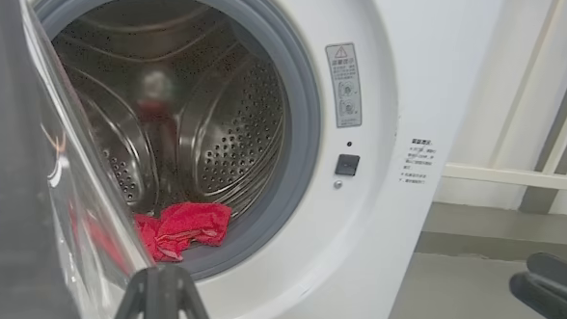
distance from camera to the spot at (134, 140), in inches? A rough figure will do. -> I'd say 32 inches.
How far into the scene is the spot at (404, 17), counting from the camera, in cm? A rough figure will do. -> 47 centimetres, roughly.
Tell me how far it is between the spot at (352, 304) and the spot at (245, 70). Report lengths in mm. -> About 427 millimetres.
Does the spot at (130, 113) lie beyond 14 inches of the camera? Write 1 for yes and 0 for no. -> 1
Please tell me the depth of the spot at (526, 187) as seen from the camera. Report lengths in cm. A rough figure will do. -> 181 centimetres.
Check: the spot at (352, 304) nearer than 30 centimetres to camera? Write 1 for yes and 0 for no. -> 0
